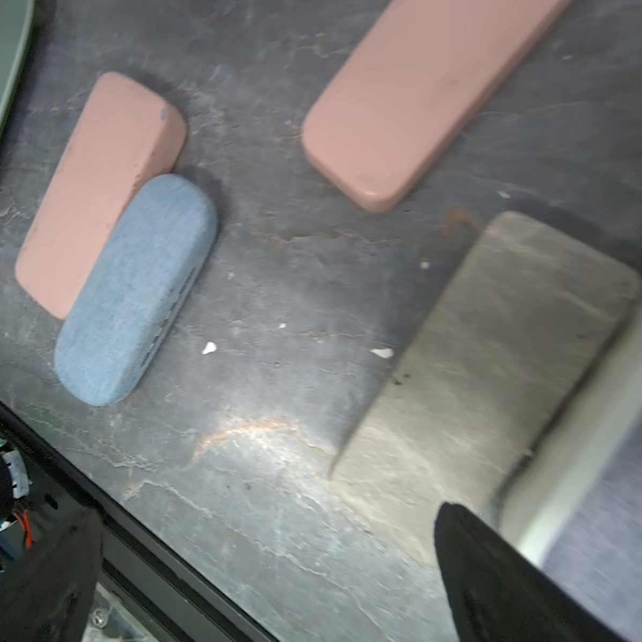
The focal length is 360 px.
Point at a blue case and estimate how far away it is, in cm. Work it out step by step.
Position in the image: (148, 266)
Edges: (77, 397), (193, 183)
Span in pixels = sqrt((193 - 77)^2 + (397 - 183)^2) = 243 px
Actual span ≈ 15.7 cm
Depth = focal length * actual span / span in pixels = 360 * 15.7 / 243 = 23.3 cm
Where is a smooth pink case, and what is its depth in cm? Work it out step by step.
Position in the image: (127, 139)
Edges: (48, 311), (150, 90)
Span in pixels = sqrt((150 - 48)^2 + (311 - 90)^2) = 243 px
Actual span ≈ 16.1 cm
Depth = focal length * actual span / span in pixels = 360 * 16.1 / 243 = 23.9 cm
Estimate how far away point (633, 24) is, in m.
0.18
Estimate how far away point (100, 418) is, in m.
0.28
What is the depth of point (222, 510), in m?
0.25
